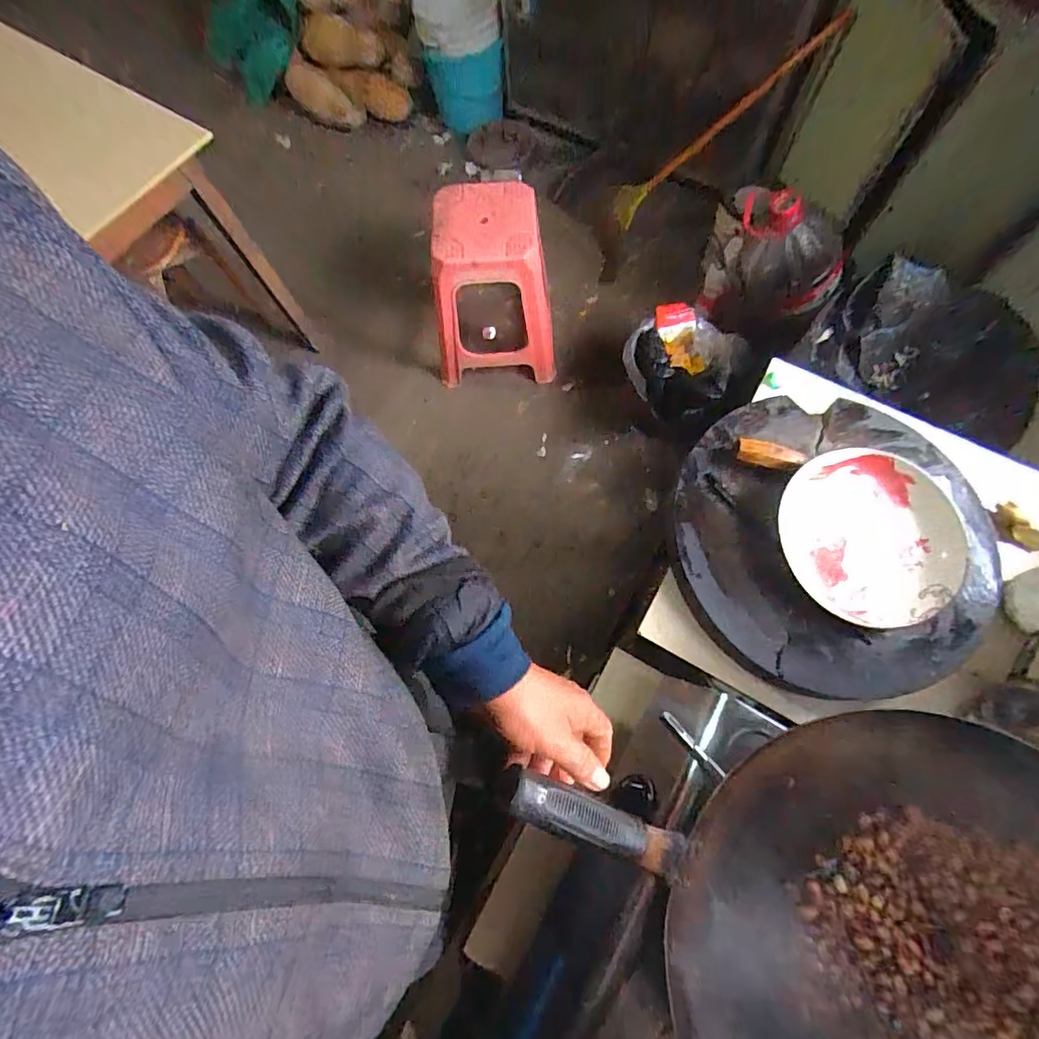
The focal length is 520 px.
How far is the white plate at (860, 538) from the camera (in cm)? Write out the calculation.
Edges: (779, 541), (968, 541)
Physical size ≈ 21.3 cm
Apparent size = 968 − 779 = 189 px
Depth = focal length × physical size / apparent size = 520 × 21.3 / 189 = 58.6 cm
